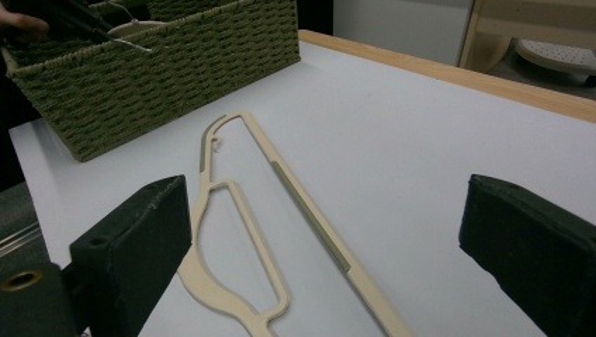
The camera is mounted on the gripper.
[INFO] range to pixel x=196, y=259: 25 cm
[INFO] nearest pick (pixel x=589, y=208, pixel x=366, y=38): pixel x=589, y=208
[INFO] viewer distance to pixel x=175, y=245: 9 cm
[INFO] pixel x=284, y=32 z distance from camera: 49 cm
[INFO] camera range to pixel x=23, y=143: 43 cm
